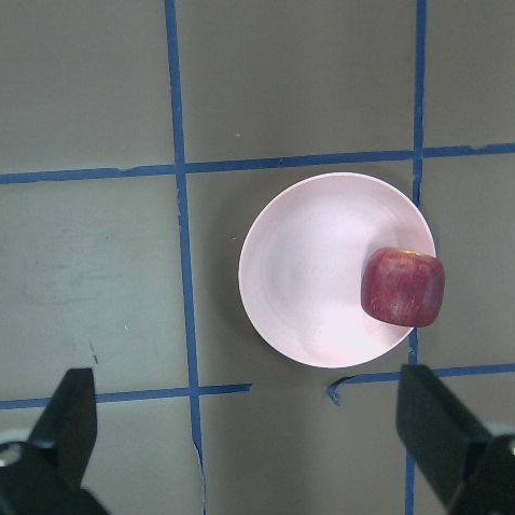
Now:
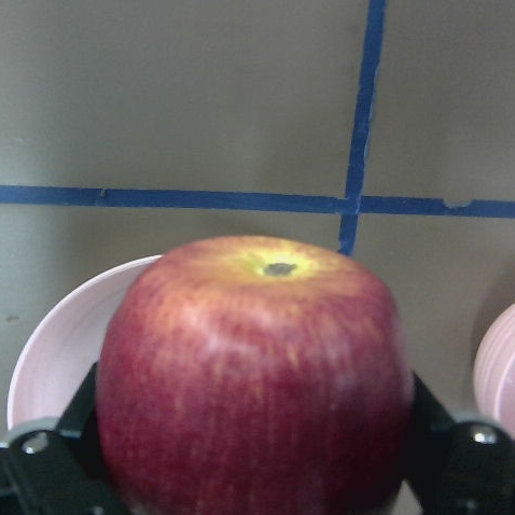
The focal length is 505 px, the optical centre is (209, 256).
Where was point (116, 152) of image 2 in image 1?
[289, 137]
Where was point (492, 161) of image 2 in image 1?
[494, 122]
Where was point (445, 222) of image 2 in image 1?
[473, 159]
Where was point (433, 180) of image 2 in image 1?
[463, 136]
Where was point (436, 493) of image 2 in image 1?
on the gripper
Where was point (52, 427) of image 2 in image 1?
on the gripper
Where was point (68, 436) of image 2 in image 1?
on the gripper
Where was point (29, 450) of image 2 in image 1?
on the gripper
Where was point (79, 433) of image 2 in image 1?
on the gripper
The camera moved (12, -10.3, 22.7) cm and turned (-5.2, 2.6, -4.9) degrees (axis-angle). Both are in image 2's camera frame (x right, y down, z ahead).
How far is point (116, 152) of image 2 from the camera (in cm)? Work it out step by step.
Same point in image 1: (289, 137)
Lens distortion: small
With the camera's turn undone = (289, 137) rotated by (5.2, -2.6, 4.9) degrees = (279, 95)
Parallax in x = 279 - 116 = 163 px
Pixels from centre = 279 - 209 = 70 px
Depth = (focal length × move right - pixels from centre × move ahead) / parallax = (505 × 12 - 70 × 22.7) / 163 = (6060 - 1589) / 163 = 4471 / 163 = 27.4 cm
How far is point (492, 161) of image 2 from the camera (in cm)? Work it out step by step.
Same point in image 1: (494, 122)
Lens distortion: small
With the camera's turn undone = (494, 122) rotated by (5.2, -2.6, 4.9) degrees = (484, 100)
Parallax in y = 100 - 161 = -61 px
Pixels from centre = 100 - 256 = -156 px
Depth = (focal length × move down - pixels from centre × move ahead) / parallax = (505 × (-10.3) - (-156) × 22.7) / (-61) = (-5201.5 - (-3541.2)) / (-61) = -1660.3 / (-61) = 27.2 cm
